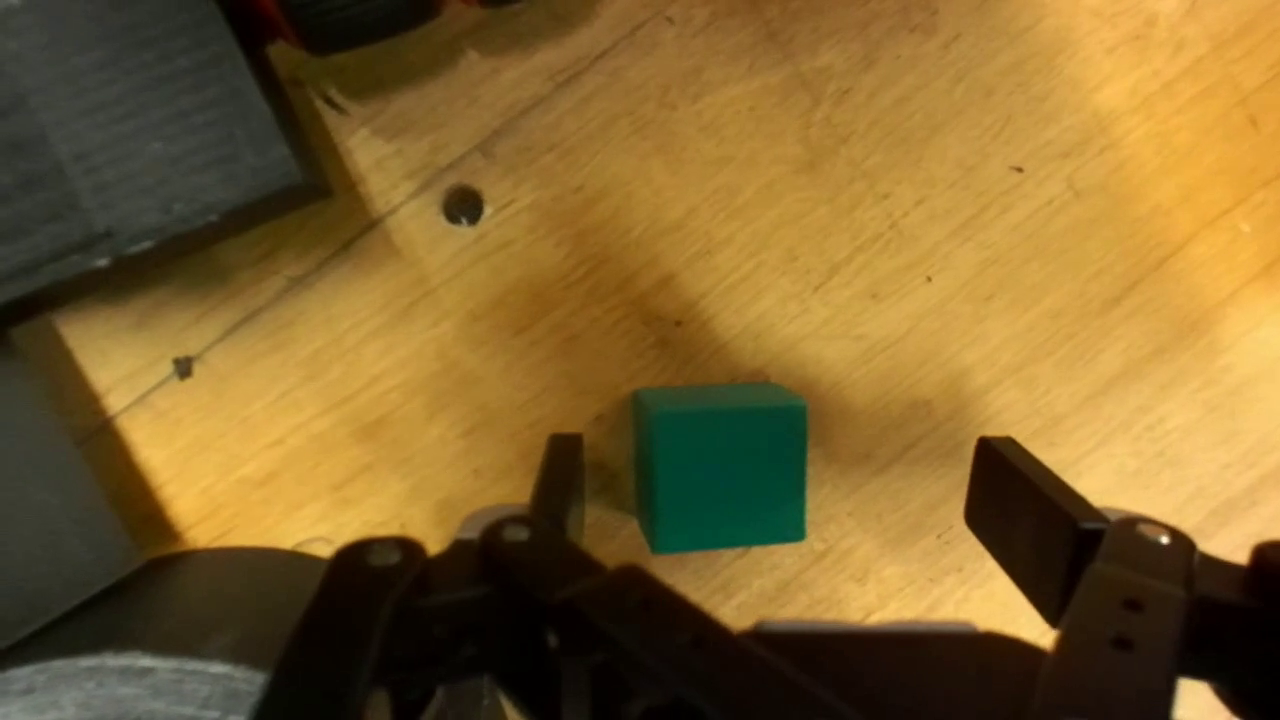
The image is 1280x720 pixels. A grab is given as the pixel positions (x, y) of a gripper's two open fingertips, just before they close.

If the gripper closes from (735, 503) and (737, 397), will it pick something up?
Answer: No

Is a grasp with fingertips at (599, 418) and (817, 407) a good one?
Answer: Yes

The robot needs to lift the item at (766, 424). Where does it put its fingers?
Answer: [[590, 464], [826, 445]]

